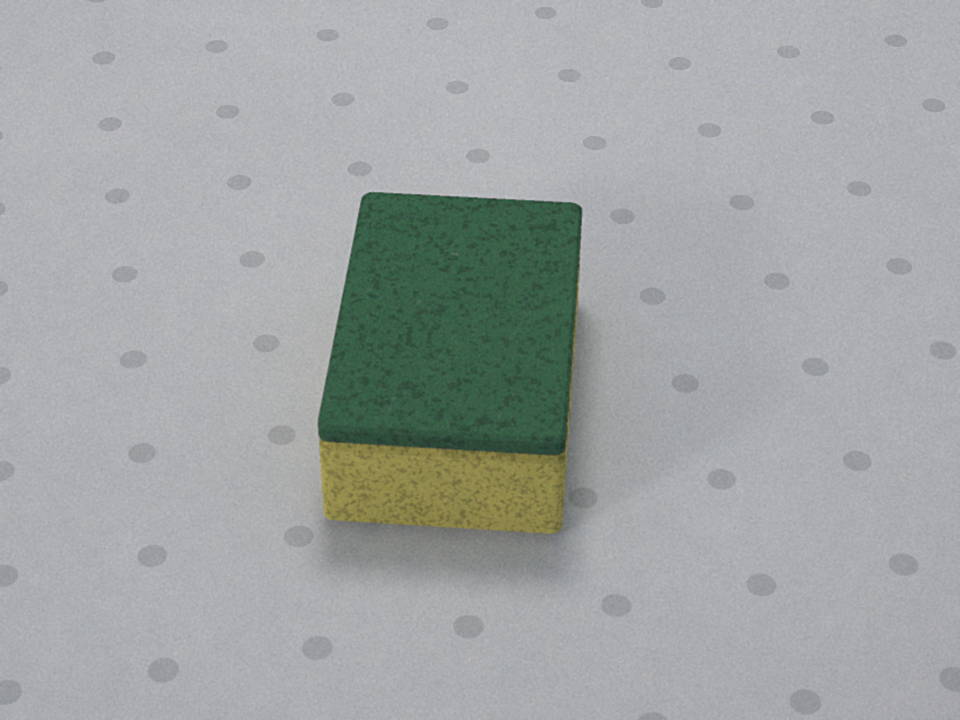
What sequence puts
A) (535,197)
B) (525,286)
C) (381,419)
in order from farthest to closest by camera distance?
(535,197) → (525,286) → (381,419)

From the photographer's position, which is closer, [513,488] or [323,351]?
[513,488]

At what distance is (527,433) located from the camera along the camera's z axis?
500 millimetres

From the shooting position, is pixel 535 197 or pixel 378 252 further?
pixel 535 197

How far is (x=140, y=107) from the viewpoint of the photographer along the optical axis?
65.4 cm

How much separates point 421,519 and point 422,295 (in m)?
0.058

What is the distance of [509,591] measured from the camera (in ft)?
1.670

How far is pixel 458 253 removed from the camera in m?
0.549

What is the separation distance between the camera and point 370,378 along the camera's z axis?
20.22 inches

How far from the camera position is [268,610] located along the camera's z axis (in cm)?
50.4

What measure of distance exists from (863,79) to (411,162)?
0.149 meters

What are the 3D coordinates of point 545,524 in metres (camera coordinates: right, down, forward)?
(0.016, 0.041, 0.518)

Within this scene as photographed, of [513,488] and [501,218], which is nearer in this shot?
[513,488]

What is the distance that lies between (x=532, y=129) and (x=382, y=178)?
0.170 feet

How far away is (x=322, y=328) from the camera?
0.579 m

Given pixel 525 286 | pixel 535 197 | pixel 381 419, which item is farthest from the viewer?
pixel 535 197

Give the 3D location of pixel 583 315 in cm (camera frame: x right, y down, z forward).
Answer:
(2.9, -1.2, 58.3)

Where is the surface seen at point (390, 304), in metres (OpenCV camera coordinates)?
(-0.023, -0.014, 0.534)

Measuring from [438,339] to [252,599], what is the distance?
0.079 m

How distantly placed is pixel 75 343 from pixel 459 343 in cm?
11.7

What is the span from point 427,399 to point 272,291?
9.8 cm

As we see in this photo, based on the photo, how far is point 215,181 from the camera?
627 mm

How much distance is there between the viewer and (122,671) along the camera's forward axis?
490mm
